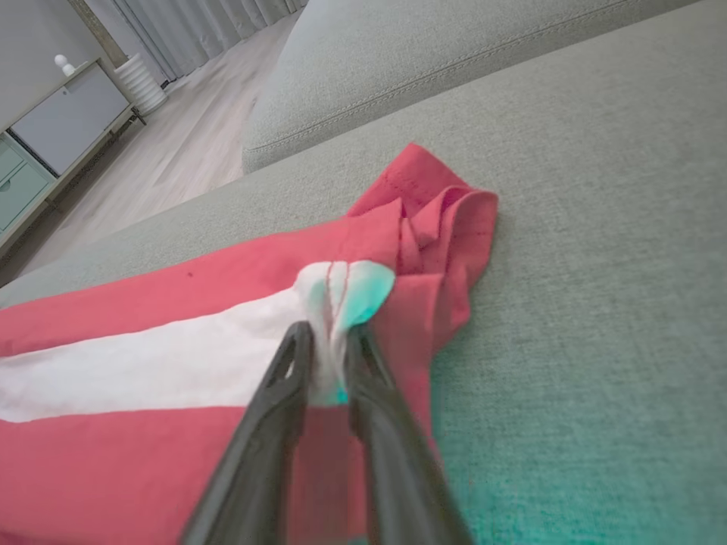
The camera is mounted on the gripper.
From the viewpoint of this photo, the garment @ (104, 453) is 109 millimetres away.
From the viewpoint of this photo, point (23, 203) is 1732 millimetres away.
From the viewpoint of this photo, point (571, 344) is 113 millimetres away.
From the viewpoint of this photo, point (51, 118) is 1952 millimetres away.
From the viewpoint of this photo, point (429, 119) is 247 millimetres away.
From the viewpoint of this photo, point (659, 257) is 123 millimetres away.
